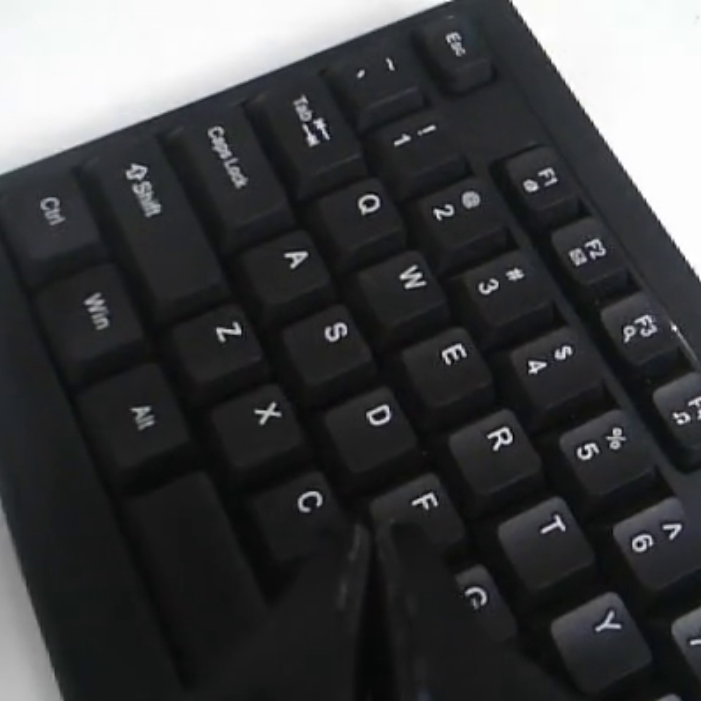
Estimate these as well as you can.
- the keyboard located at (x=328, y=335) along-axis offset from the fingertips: 2.4 inches
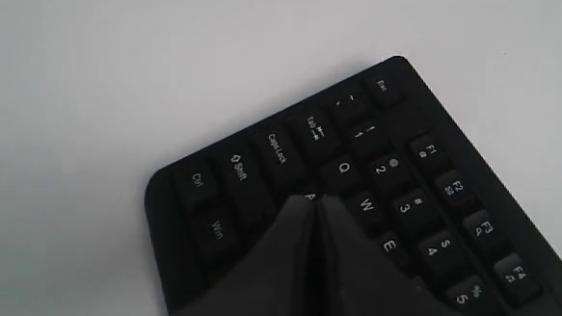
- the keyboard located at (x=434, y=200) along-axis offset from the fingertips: 2.8 inches
